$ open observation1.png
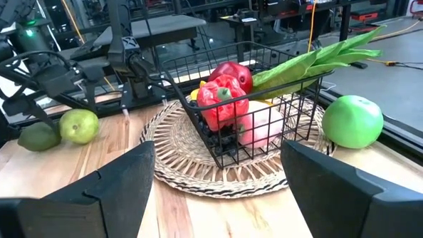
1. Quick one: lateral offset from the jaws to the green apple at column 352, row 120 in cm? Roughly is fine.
I'd say 21 centimeters to the right.
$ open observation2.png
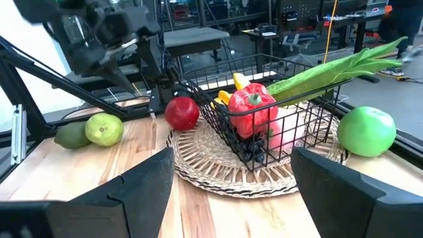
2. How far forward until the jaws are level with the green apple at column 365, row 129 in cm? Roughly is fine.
21 centimeters more.
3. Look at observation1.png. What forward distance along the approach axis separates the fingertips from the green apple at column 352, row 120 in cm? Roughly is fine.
It's 21 centimeters.
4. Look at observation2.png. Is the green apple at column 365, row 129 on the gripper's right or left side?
For the green apple at column 365, row 129, it's right.
